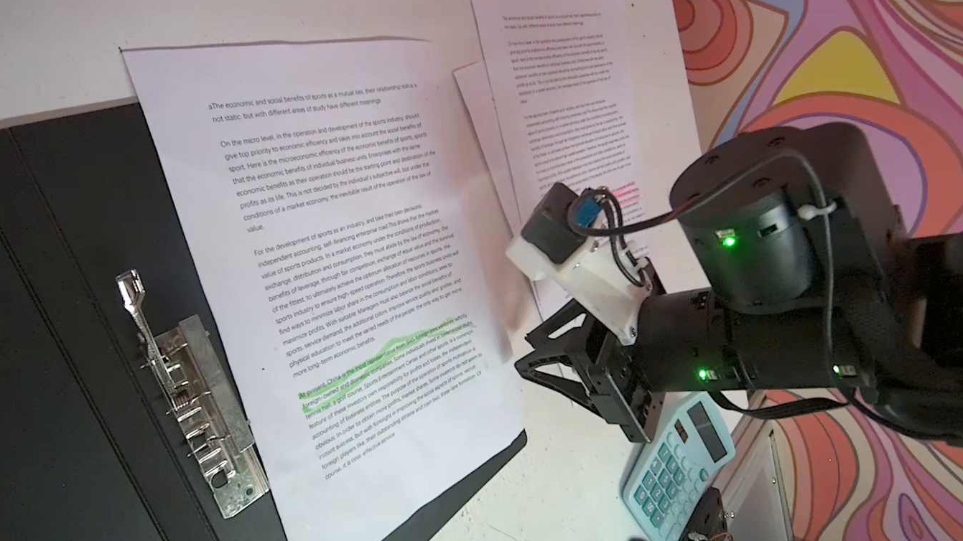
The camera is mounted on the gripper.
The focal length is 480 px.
To centre the metal clip in the next shot, should the wrist yaw left or right? Format: JSON
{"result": "left"}
To move the calculator toward the frame edge it is already nearest, should the wrist yaw right or left? Format: JSON
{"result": "left"}
Advising a photographer using on-camera flash on two matching objects: which risks being underexposed, the calculator or the metal clip? Format: JSON
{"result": "the calculator"}
If one person said the metal clip is left of the calculator and another said the calculator is left of the metal clip, which claim would be right, the first claim or the second claim? Format: JSON
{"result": "the first claim"}
A robot ignoring depth compares the image sizes of the metal clip and the calculator. Would it underestimate or overestimate the true size of the calculator relative to the metal clip? Format: JSON
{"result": "underestimate"}
